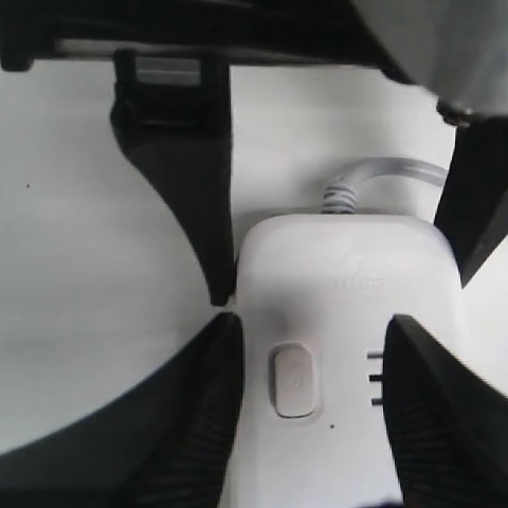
Measured only along the gripper's pointing direction, how far away from the fingertips is the power strip?
1) 1.7 in 2) 0.5 in 3) 0.9 in 4) 3.0 in

1

How far must the fingertips go to be at the end switch? Use inches.

1.0 in.

How far laterally do the gripper fingers have to travel to be aligned with the power strip? Use inches.

Right 0.4 in.

